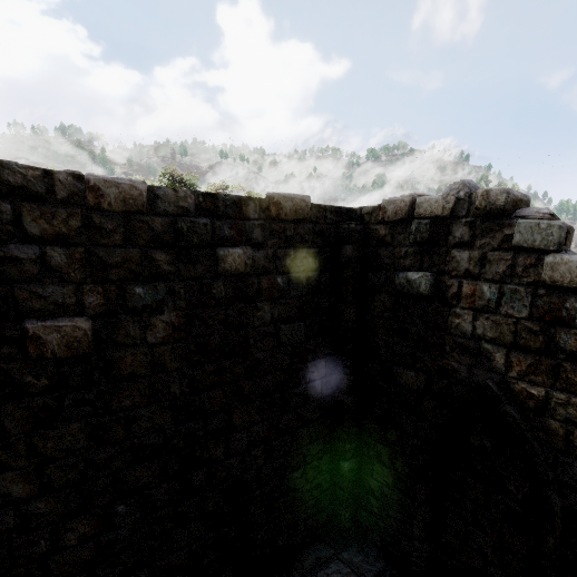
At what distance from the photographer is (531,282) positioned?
4462 mm

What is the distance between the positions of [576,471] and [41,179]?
6.96m

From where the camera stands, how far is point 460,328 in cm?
523

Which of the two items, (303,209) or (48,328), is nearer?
(48,328)

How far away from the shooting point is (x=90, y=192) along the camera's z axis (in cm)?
409

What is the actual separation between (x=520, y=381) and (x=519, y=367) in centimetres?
19

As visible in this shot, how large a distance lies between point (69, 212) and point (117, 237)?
1.69 feet

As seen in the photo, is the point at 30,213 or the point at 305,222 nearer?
the point at 30,213

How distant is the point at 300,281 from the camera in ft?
20.3

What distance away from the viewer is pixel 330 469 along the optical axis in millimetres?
7143

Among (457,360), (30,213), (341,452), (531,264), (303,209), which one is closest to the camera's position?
(30,213)

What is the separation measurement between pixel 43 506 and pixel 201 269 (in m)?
3.37

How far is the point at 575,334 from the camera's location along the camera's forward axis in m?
4.09

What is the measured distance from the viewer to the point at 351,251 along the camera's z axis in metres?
6.46

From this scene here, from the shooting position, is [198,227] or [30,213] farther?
[198,227]

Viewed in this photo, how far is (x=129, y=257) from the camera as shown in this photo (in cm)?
447

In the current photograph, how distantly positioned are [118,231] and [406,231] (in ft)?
14.0

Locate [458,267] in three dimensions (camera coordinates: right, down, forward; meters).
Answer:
(2.58, -0.31, 5.25)

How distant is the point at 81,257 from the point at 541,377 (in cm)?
581

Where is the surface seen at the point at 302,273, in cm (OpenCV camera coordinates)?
(26, -25, 621)

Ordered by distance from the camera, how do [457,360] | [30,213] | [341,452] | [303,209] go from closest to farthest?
[30,213]
[457,360]
[303,209]
[341,452]

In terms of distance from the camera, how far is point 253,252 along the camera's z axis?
553cm

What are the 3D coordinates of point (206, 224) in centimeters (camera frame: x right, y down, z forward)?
(-107, -84, 491)
